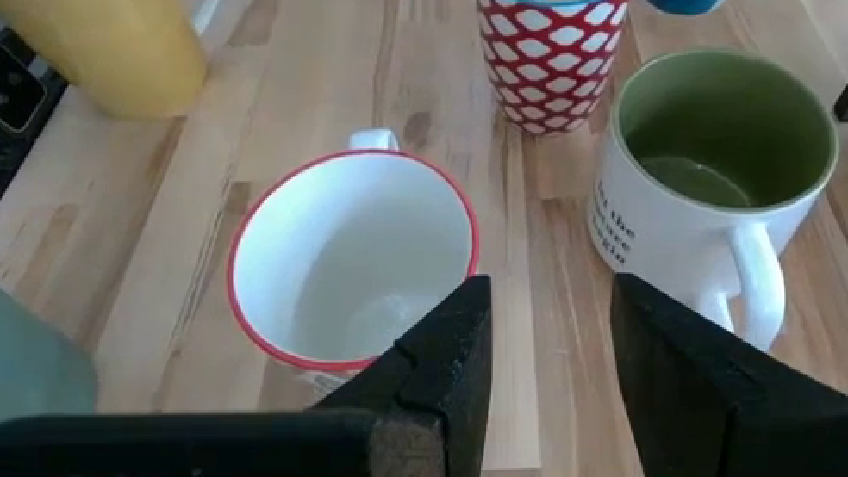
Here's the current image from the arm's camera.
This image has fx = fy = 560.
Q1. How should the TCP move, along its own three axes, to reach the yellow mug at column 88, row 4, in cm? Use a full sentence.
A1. In the end effector's own frame, reaching the yellow mug at column 88, row 4 takes a move of 23.1 centimeters left, 5.2 centimeters up and 21.6 centimeters forward.

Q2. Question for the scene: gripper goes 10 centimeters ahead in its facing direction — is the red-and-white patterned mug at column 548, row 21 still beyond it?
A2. Yes

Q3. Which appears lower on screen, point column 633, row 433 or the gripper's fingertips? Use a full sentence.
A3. In the photo, point column 633, row 433 appears lower than the gripper's fingertips.

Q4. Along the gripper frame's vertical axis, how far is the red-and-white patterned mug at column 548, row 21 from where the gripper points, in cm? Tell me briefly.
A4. It's 4.4 centimeters up.

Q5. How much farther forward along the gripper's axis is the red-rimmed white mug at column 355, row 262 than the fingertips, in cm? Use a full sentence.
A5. The approach depth from the fingertips to the red-rimmed white mug at column 355, row 262 is about 13.2 centimeters.

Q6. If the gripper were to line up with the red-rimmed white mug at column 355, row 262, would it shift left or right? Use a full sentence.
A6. From the hand's current position, the red-rimmed white mug at column 355, row 262 is to the left.

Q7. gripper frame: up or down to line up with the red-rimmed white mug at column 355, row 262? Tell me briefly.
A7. You'd move down.

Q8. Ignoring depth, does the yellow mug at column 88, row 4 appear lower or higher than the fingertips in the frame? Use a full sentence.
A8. In the frame, the yellow mug at column 88, row 4 appears higher than the fingertips.

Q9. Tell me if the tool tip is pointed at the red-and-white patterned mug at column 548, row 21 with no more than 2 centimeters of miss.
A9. No

